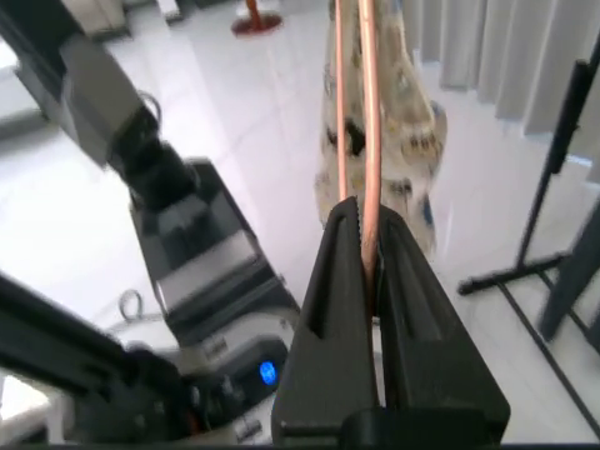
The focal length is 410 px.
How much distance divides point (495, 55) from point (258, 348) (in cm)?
180.0

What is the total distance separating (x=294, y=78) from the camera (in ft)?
8.046

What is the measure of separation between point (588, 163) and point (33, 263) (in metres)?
2.355

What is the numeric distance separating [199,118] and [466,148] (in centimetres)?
149.3

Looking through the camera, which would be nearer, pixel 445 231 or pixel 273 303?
pixel 273 303

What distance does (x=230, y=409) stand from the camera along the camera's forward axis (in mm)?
429

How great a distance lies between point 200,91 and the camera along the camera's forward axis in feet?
8.509

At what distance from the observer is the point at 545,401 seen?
1021 mm

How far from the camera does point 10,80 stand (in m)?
2.332

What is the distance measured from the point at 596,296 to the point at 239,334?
1.223 m

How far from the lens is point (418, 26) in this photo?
7.159 ft

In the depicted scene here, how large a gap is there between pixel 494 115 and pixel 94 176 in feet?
6.558

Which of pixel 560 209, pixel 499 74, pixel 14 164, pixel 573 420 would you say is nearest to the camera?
pixel 573 420

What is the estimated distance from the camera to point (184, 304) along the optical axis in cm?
51.4

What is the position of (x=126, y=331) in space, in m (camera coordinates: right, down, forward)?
(-0.601, 0.373, 1.447)

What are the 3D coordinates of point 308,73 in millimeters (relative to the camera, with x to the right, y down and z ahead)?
(52, -922, 2449)

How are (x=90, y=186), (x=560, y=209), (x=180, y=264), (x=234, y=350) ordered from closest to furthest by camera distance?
(x=234, y=350), (x=180, y=264), (x=560, y=209), (x=90, y=186)

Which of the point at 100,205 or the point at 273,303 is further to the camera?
the point at 100,205

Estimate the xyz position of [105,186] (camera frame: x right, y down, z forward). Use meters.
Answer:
(-0.943, -0.186, 2.031)

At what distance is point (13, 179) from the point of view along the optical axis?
2.338 meters

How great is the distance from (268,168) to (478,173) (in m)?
0.940

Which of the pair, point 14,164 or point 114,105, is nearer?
point 114,105

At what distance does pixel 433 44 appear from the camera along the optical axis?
2.139 meters
